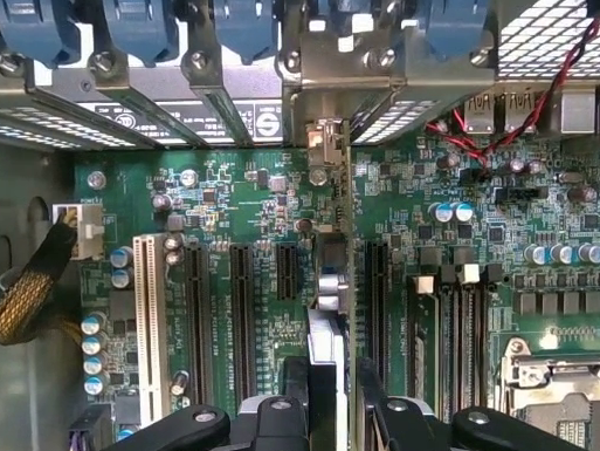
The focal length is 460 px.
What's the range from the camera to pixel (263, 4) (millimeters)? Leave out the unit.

84

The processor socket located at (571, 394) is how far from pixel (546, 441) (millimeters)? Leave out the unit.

143

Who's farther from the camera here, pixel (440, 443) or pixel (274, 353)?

pixel (274, 353)

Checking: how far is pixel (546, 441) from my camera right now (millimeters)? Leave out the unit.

99

